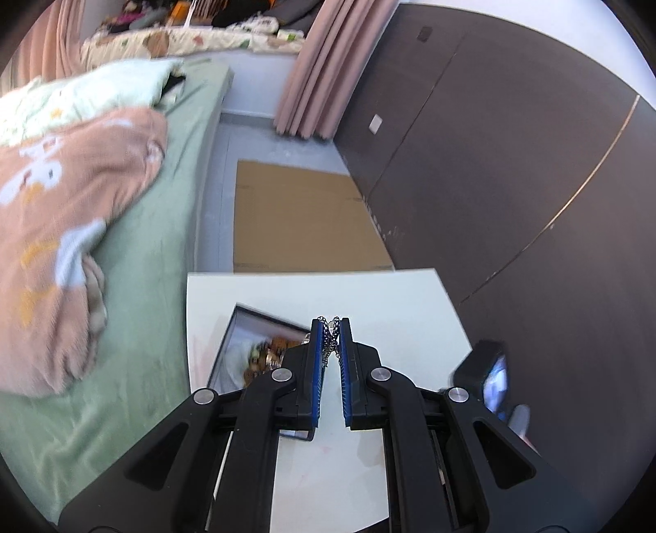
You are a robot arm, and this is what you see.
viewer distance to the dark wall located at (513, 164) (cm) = 59.0
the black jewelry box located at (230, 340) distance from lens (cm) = 23.8
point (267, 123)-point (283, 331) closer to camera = point (283, 331)
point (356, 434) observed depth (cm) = 25.2
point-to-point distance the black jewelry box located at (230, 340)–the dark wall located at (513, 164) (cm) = 86.0
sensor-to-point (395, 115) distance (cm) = 110.0
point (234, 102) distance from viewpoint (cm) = 131.5
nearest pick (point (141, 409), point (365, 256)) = point (141, 409)
